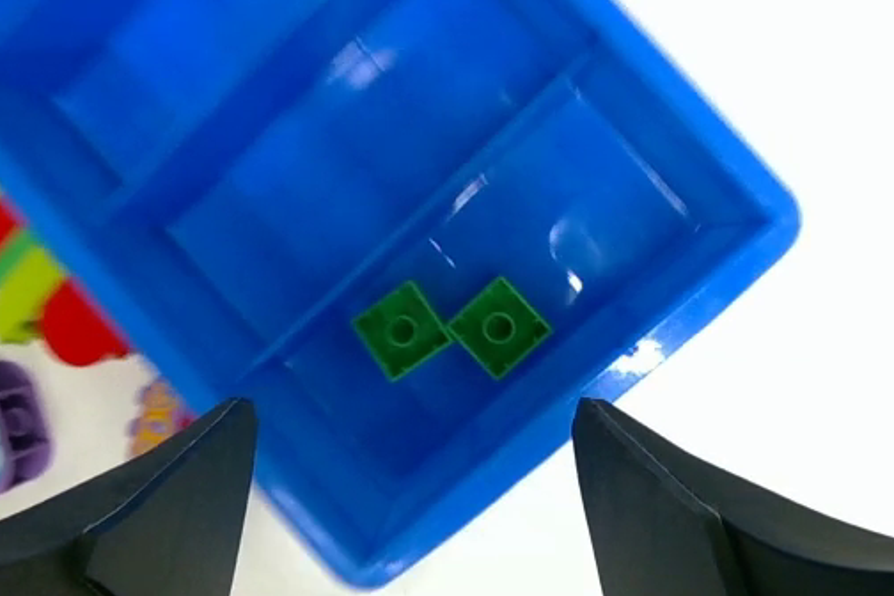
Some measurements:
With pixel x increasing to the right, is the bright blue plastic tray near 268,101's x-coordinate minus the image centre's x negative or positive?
Negative.
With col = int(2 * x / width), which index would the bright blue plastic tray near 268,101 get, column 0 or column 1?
Column 0.
